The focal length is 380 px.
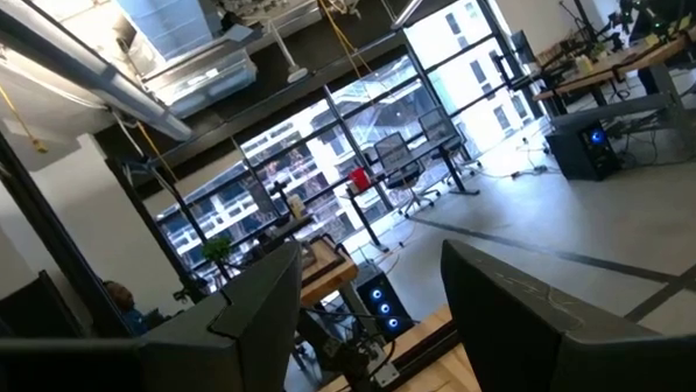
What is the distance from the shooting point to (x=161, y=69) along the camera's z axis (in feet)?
11.156

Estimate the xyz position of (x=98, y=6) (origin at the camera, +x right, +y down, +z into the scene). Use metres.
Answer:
(-1.776, -1.348, 2.632)

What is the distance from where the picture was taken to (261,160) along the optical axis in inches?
187.08

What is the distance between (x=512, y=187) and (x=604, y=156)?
1.134 m

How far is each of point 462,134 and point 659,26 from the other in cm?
230.0

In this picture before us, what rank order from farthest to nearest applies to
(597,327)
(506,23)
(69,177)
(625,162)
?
(506,23) → (69,177) → (625,162) → (597,327)

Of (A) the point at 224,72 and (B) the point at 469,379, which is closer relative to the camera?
(B) the point at 469,379

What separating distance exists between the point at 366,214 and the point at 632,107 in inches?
116.29

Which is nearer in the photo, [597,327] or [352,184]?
[597,327]

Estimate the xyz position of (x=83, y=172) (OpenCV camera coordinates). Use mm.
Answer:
(-2954, -267, 4137)

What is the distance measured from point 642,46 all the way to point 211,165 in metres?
4.495

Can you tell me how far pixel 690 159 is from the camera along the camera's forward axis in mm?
2932

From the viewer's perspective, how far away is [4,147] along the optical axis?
2.229 ft

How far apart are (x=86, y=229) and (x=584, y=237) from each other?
4794mm

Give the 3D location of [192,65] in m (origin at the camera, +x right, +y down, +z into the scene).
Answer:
(-1.488, -1.247, 3.585)

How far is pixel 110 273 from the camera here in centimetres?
410.3

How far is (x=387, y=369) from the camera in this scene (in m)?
0.908

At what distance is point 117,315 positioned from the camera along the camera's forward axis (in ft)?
2.425

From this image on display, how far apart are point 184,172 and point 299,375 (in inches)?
117.52

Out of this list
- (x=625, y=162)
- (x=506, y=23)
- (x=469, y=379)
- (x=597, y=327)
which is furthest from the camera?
(x=506, y=23)

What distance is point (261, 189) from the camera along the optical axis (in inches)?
187.29

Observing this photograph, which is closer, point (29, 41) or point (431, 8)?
point (29, 41)

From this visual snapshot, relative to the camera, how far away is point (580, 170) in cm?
354.4
